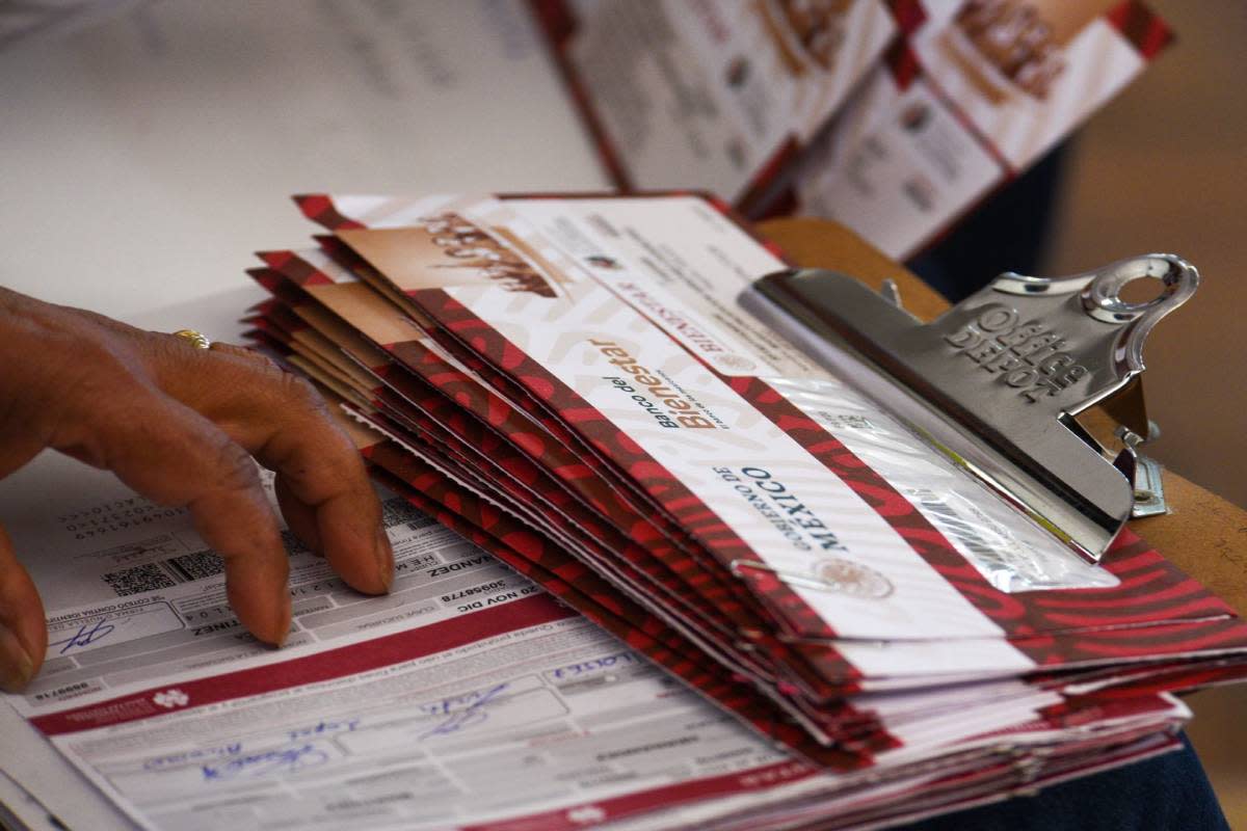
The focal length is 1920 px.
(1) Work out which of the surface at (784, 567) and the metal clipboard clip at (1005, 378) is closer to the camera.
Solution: surface at (784, 567)
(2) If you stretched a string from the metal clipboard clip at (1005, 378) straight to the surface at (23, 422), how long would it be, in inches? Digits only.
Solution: 11
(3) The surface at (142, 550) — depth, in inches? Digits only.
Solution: 21
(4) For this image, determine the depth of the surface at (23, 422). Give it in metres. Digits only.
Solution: 0.47
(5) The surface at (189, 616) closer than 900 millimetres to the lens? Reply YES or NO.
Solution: YES
